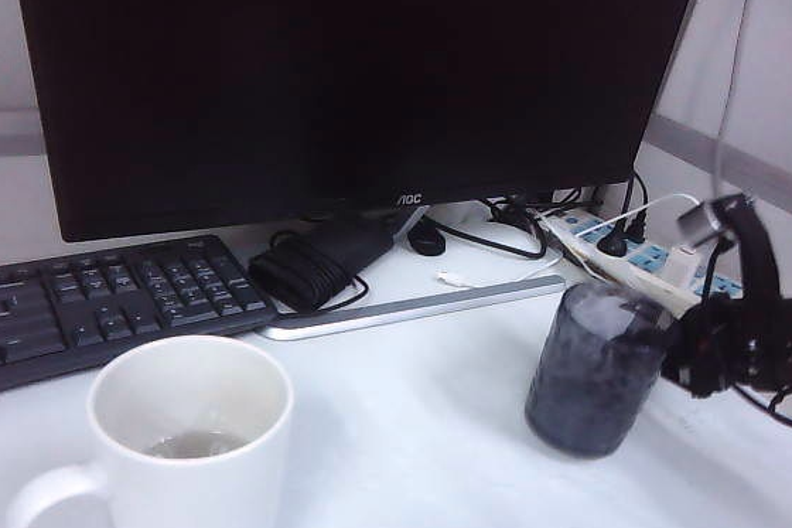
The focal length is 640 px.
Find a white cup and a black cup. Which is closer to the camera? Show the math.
White cup: pixel (197, 477), depth ≈ 25.1 cm
Black cup: pixel (591, 371), depth ≈ 39.9 cm
Depths: 25.1 < 39.9
Closer to the camera: white cup
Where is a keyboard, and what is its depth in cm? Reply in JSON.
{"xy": [82, 313], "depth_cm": 46.5}
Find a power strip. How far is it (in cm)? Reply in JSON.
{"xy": [635, 256], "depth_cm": 77.6}
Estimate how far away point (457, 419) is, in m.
0.47
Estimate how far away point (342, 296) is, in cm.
57.4
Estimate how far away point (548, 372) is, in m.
0.43
